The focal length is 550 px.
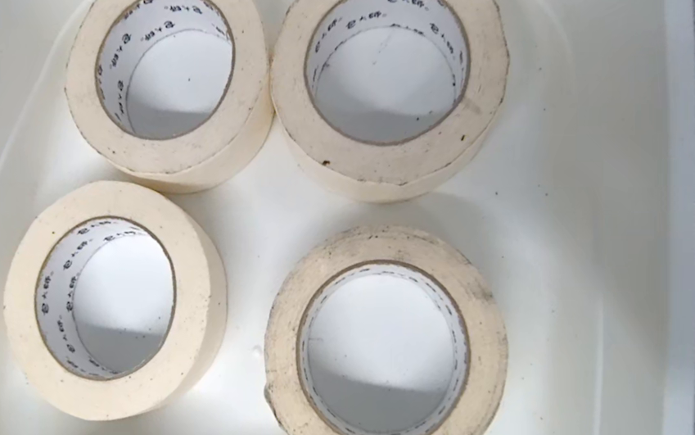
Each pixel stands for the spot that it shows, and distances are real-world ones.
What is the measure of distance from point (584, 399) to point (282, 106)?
19.2 cm

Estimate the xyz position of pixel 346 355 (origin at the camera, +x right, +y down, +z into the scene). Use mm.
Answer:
(-2, 70, 294)

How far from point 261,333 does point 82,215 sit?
0.377 ft

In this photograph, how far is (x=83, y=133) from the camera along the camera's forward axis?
0.968ft

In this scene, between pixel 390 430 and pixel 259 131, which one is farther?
pixel 259 131

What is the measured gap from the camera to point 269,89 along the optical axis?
0.302m

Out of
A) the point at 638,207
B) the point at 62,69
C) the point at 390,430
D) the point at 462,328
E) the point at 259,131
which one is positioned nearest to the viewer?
the point at 638,207

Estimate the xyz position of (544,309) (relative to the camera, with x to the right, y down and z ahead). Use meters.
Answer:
(0.098, 0.045, 0.297)

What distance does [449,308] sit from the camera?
27.2 centimetres

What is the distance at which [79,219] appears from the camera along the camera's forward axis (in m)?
0.282

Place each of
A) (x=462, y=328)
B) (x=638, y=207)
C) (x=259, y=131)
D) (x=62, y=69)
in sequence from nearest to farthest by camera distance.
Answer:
1. (x=638, y=207)
2. (x=462, y=328)
3. (x=259, y=131)
4. (x=62, y=69)

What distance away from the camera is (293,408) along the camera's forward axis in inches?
10.02

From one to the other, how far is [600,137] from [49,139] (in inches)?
11.90

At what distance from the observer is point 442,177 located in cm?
29.7

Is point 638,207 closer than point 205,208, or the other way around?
point 638,207

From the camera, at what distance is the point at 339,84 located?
0.331 m

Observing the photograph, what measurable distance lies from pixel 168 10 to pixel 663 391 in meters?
0.298

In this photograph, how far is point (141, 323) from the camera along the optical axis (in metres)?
0.302

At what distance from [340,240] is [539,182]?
11.4 centimetres

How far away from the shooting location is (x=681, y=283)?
211 mm

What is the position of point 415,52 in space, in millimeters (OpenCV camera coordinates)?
(35, -86, 334)

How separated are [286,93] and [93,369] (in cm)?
17.5

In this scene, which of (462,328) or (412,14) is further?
(412,14)
